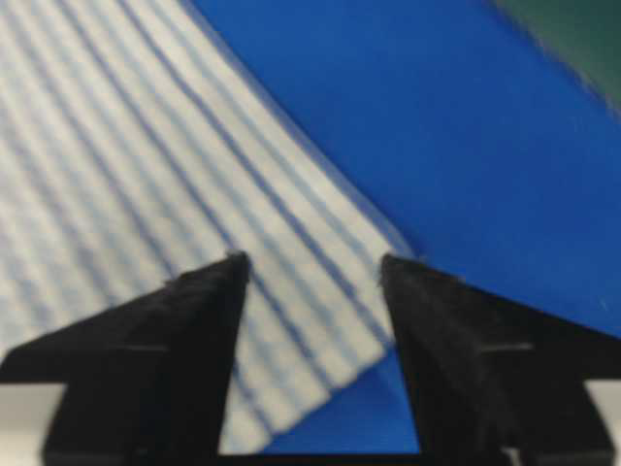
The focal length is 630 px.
depth of point (452, 60)
No need to be exact.

0.31 m

If I'm looking through this camera, how far away is point (197, 416)? No need to be exact.

0.11 m

how far is it point (158, 415) to point (197, 416)
No need to be exact.

0.03 m

Identify the one closer to the camera: point (509, 108) or point (158, 415).

point (158, 415)

Which one's nearer, point (271, 254) or point (565, 428)?

point (565, 428)

How far into the scene is point (598, 427), counting from the camera? No need to be exact.

0.08 m

